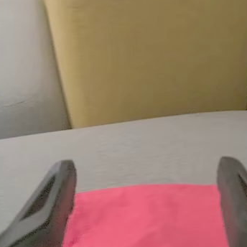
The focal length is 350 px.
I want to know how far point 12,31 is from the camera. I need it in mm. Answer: Close to 847 mm.
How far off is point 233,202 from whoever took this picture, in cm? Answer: I'd say 8.8 cm.
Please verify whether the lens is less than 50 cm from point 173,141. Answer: yes
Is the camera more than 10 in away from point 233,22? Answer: yes
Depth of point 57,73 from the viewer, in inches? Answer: Close to 28.7 in.
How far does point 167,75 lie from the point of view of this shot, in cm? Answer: Roughly 53.8 cm.
